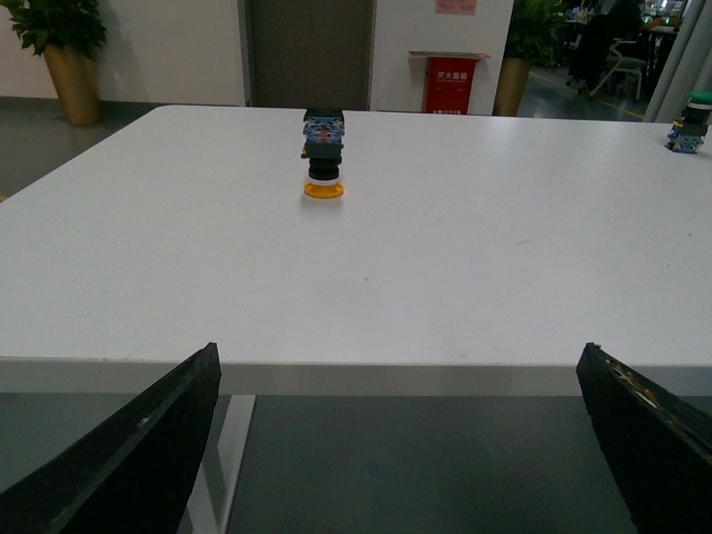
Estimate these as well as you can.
(1) the depth at pixel (304, 240)?
Solution: Around 37.1 cm.
(2) the depth at pixel (441, 296)?
Solution: Around 30.7 cm.
(3) the depth at pixel (60, 325)?
Solution: Around 26.6 cm.
(4) the depth at pixel (665, 305)?
Solution: Around 31.0 cm.
(5) the depth at pixel (243, 367)?
Solution: Around 24.6 cm.
